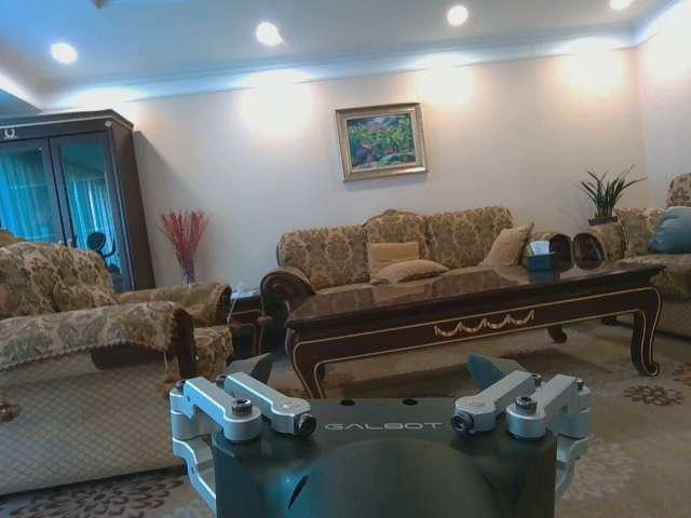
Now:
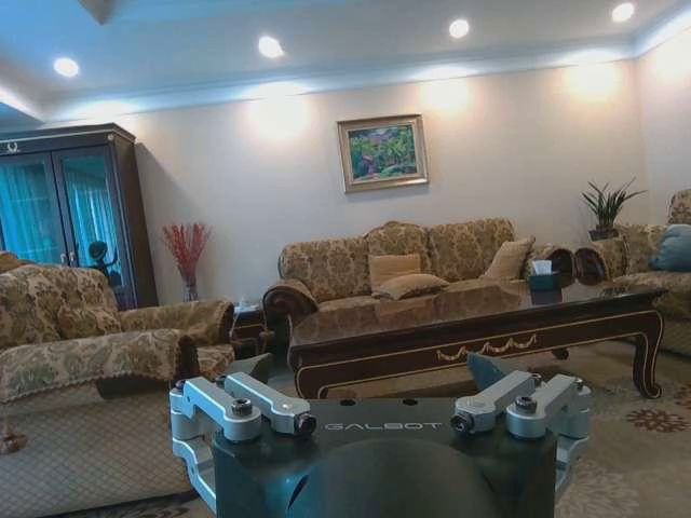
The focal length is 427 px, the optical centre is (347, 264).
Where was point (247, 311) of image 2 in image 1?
[245, 296]
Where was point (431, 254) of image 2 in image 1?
[429, 241]
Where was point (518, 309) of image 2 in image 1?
[516, 286]
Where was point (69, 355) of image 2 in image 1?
[63, 324]
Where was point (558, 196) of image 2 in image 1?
[557, 186]
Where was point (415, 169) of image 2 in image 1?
[413, 158]
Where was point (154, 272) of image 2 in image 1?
[153, 260]
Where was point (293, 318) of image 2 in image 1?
[291, 304]
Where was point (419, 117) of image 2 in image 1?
[418, 105]
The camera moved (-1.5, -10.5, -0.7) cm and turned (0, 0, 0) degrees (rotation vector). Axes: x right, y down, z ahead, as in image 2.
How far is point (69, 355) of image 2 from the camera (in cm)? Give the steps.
Match in image 1: (63, 324)
Lens distortion: small
Without the rotation = (63, 324) rotated by (0, 0, 0) degrees = (63, 324)
Shift in y = 324 - 355 = -31 px
Pixels from centre = 324 - 264 = 60 px
Depth = (focal length × move down - pixels from centre × move ahead) / shift = (427 × (-10.5) - 60 × (-0.7)) / (-31) = (-4483.5 - (-42)) / (-31) = -4441.5 / (-31) = 143.3 cm
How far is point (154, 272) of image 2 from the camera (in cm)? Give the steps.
Match in image 1: (153, 260)
Lens distortion: small
Without the rotation = (153, 260) rotated by (0, 0, 0) degrees = (153, 260)
Shift in y = 260 - 272 = -12 px
Pixels from centre = 260 - 264 = -4 px
Depth = (focal length × move down - pixels from centre × move ahead) / shift = (427 × (-10.5) - (-4) × (-0.7)) / (-12) = (-4483.5 - 2.8) / (-12) = -4486.3 / (-12) = 373.9 cm
